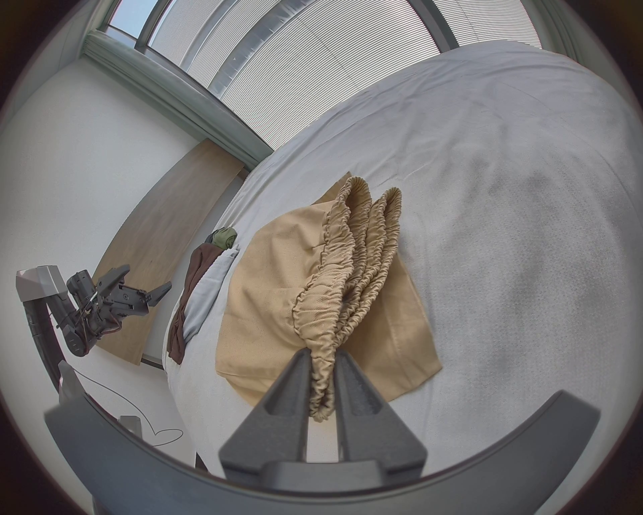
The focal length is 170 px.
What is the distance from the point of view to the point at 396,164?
19.6 centimetres

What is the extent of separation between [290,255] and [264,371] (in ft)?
0.32

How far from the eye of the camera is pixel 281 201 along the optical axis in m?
0.41

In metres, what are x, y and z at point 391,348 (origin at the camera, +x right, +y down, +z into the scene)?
(0.043, 0.055, 0.094)

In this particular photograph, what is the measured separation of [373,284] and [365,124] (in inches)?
16.04

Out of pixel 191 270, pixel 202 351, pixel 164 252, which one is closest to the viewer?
pixel 202 351

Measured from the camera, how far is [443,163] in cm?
14.6

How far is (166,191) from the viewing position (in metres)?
0.79

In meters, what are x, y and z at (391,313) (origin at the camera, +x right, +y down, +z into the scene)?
(0.045, 0.036, 0.104)

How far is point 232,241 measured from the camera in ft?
1.68

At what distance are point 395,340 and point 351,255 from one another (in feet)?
0.19

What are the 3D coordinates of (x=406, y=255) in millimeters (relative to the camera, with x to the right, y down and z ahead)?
(71, -2, 135)

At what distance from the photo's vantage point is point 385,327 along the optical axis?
10.2cm

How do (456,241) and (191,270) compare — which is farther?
(191,270)

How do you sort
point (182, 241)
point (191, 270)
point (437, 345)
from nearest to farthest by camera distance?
point (437, 345)
point (191, 270)
point (182, 241)

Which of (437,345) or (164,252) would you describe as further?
(164,252)

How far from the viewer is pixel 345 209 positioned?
11.4 cm

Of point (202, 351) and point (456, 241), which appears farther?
point (202, 351)

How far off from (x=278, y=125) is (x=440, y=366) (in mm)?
1445

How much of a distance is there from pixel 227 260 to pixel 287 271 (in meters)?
0.36

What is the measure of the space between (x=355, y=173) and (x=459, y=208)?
17.2 centimetres

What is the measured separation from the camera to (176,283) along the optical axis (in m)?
0.77

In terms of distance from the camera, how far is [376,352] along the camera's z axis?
0.323ft
